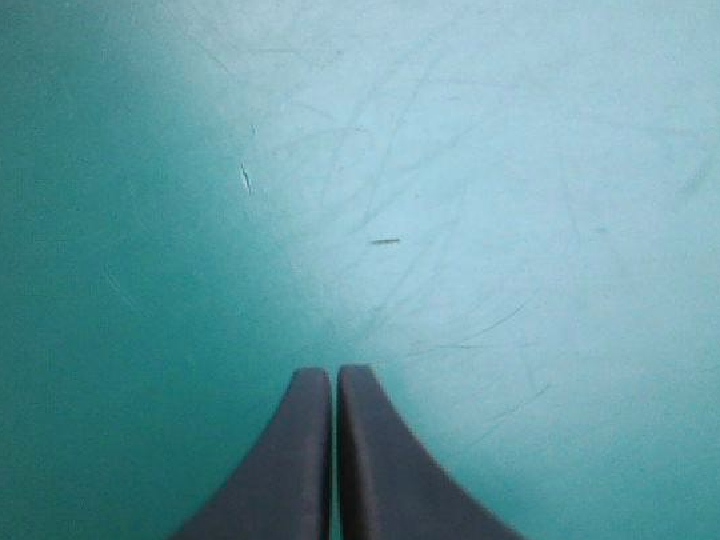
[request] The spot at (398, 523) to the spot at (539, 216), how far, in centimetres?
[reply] ~15.8 centimetres.
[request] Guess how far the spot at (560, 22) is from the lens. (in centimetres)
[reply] ~22.4 centimetres.
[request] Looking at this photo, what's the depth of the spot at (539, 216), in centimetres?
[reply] ~21.4 centimetres.
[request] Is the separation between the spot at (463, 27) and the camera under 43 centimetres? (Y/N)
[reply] Y.
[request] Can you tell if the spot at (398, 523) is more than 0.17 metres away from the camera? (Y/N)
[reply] N.
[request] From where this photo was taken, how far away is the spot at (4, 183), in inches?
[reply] ~8.4 inches.
